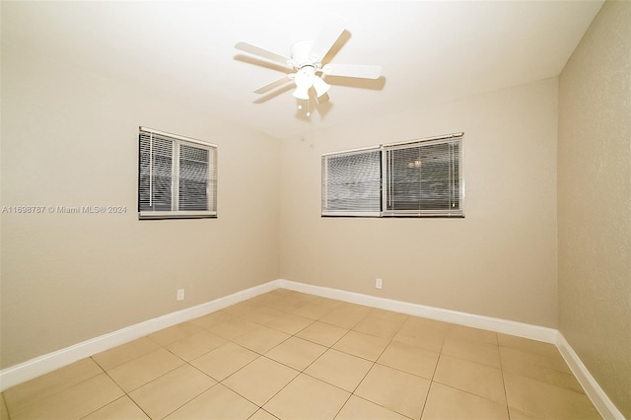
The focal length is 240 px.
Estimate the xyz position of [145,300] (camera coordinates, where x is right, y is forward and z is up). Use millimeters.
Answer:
(-1784, 2555, -946)

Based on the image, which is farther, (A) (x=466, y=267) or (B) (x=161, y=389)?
(A) (x=466, y=267)

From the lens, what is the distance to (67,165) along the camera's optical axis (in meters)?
2.09

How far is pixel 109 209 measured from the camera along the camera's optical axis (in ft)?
7.63

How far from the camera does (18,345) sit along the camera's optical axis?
1.84 meters

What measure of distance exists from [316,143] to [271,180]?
975mm

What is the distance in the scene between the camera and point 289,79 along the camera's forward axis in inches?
73.9

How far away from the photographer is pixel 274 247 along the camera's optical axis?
4.14 m

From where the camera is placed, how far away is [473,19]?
166 cm

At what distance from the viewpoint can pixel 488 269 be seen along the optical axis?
8.61ft

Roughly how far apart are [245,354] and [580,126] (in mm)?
3339

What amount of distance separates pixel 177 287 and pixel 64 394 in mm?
1202

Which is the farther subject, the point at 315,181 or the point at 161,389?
the point at 315,181

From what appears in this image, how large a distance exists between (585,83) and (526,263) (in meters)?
1.62

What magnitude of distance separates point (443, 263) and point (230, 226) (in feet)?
9.14

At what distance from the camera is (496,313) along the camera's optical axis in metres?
2.59

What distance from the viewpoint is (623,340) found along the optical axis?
4.43 ft

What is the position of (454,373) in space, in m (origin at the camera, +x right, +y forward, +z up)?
(1.11, 1.94, -1.30)

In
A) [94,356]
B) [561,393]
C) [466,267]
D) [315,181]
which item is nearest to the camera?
[561,393]

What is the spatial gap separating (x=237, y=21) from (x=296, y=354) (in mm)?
2688

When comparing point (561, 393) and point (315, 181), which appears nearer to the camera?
point (561, 393)

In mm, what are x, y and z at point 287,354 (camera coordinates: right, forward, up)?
(-256, 2219, -1316)

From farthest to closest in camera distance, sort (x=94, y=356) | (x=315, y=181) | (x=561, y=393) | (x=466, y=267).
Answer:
(x=315, y=181) → (x=466, y=267) → (x=94, y=356) → (x=561, y=393)
